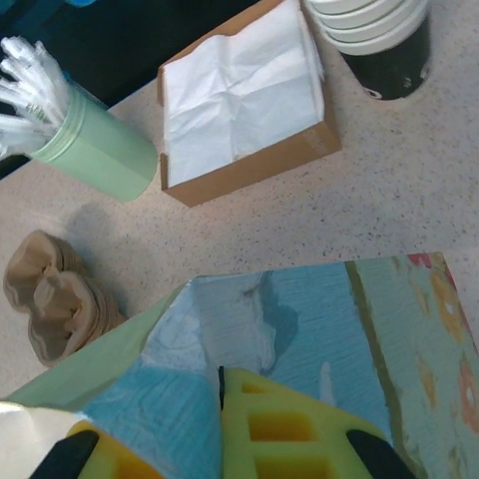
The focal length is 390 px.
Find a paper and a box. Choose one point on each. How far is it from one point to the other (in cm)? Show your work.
Paper: pixel (245, 92), depth ~ 46.4 cm
Box: pixel (316, 142), depth ~ 40.4 cm
Difference in the image plane ~ 10.2 cm
Depth difference = 46.4 - 40.4 = 6.0 cm
Distance = sqrt(difference in the image plane**2 + depth difference**2) = sqrt(10.2**2 + 6.0**2) = 11.8 cm
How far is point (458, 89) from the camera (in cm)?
36.8
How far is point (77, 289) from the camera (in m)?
0.478
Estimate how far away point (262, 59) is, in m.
0.461
